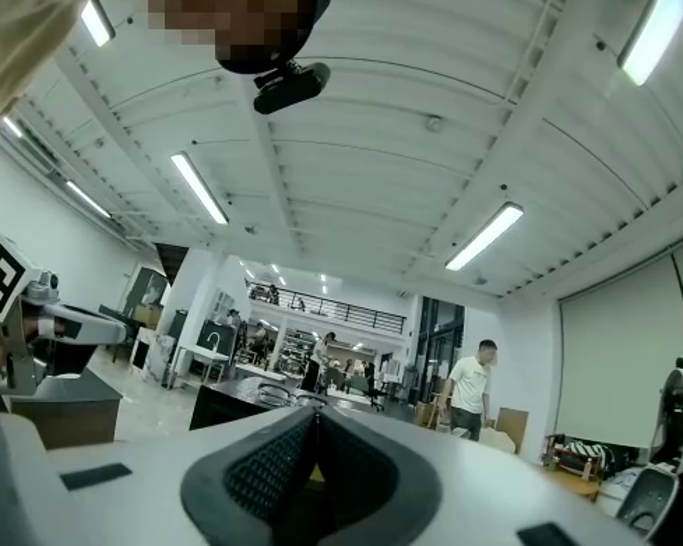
Camera distance of the spot at <502, 176>? Round it. -> Somewhere near 5 feet.
Measure the spot at <268, 246> to the spot at <317, 221>, straight line. Round it. -> Around 5 feet.
Please tell me the depth of the spot at <148, 426> as seen from the camera. Round it. -> 4 feet.
